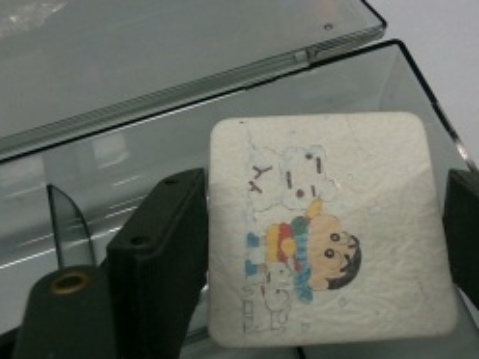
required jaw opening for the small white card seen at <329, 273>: 0.05 m
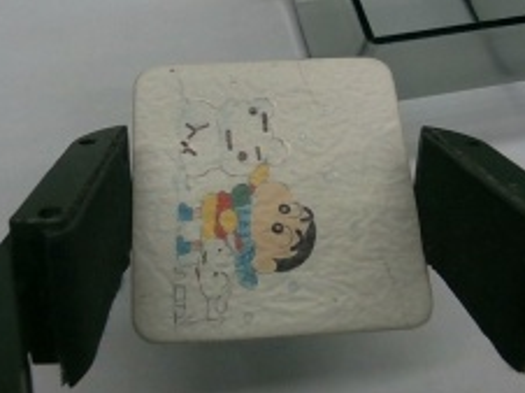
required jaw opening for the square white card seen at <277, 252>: 0.05 m
